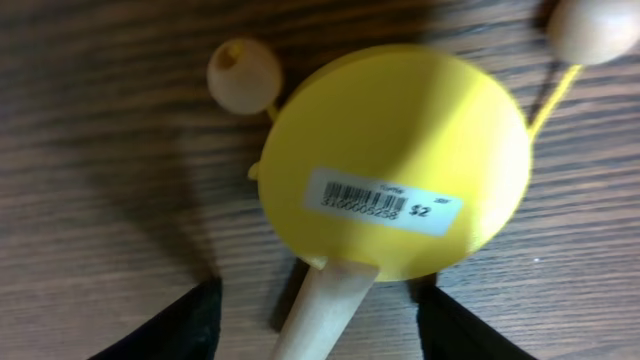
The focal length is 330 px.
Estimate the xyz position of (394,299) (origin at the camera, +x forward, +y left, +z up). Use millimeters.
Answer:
(98, -22, -36)

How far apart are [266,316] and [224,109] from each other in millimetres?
72

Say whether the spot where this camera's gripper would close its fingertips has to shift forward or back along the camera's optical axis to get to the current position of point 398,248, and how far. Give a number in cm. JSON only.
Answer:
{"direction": "back", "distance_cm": 2.7}

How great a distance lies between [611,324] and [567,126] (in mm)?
81

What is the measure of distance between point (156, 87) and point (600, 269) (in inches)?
4.61

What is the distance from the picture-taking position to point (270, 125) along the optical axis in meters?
0.065

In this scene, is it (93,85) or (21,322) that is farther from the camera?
(21,322)

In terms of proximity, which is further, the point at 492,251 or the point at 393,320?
the point at 393,320

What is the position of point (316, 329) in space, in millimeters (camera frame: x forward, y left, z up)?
(80, 1, -37)

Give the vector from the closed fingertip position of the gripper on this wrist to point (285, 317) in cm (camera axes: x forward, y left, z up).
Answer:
(1.0, 1.1, -1.1)

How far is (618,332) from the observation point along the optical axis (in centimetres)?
10.4

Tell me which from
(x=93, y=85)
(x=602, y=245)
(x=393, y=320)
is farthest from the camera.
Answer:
(x=393, y=320)

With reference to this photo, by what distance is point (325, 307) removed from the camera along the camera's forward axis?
0.250ft

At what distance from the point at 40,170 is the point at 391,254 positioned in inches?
3.21

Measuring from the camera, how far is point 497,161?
0.185ft

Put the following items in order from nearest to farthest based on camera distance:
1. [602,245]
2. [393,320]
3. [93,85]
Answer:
[93,85], [602,245], [393,320]

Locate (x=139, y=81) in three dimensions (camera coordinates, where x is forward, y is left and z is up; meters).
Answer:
(0.061, 0.034, 0.019)

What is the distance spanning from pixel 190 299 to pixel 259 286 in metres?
0.022

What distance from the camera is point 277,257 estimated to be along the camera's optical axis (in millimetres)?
88

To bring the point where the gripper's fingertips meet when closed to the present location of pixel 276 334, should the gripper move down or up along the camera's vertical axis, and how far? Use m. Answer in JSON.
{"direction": "down", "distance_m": 0.019}

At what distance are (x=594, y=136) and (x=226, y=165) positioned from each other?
0.075 meters

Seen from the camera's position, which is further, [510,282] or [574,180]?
[510,282]

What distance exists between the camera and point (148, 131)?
0.067 meters

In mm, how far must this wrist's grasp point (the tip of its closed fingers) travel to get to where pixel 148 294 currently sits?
54

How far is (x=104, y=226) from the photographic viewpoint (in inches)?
3.30

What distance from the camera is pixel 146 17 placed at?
5.4 centimetres

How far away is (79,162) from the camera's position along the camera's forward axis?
72 mm
